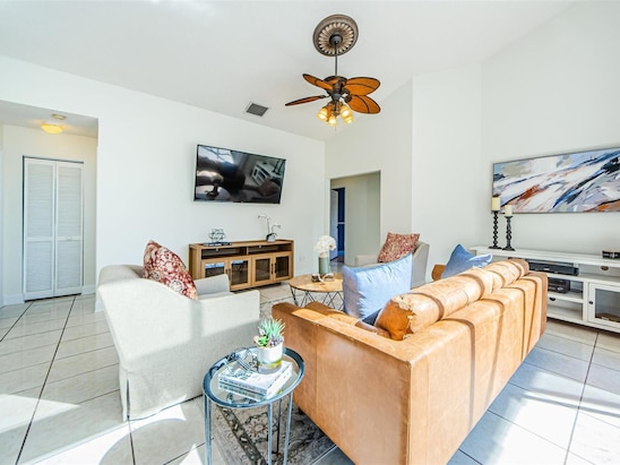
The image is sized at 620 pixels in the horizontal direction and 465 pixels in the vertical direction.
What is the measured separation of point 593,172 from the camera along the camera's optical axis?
2849 mm

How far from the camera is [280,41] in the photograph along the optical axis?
10.4ft

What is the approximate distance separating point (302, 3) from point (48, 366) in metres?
3.84

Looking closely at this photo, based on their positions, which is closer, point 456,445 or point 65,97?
point 456,445

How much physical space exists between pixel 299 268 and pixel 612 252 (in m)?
4.37

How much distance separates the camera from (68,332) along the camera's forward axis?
2.92 metres

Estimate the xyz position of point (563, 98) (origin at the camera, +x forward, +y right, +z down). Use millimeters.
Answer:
(3055, 3031, -1587)

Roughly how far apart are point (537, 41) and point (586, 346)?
3.58 meters

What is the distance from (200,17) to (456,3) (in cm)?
266

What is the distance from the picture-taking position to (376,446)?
1.01 m

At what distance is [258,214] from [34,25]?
317 cm

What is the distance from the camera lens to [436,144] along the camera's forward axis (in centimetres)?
404

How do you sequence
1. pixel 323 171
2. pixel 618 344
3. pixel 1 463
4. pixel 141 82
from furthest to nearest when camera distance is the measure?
pixel 323 171, pixel 141 82, pixel 618 344, pixel 1 463

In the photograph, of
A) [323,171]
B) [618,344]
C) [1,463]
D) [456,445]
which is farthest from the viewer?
[323,171]

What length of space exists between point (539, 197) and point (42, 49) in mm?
5727

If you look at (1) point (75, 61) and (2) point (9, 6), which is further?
(1) point (75, 61)

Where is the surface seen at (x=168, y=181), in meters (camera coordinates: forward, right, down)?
(4.06, -1.97, -0.72)

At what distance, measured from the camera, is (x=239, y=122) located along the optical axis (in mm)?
4656

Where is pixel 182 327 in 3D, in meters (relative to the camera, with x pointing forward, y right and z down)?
(1.77, -0.77, 0.59)

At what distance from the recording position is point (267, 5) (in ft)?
9.10

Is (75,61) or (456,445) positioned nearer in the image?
(456,445)

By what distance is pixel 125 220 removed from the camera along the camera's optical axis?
12.3ft

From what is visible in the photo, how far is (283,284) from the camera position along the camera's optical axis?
15.9 feet
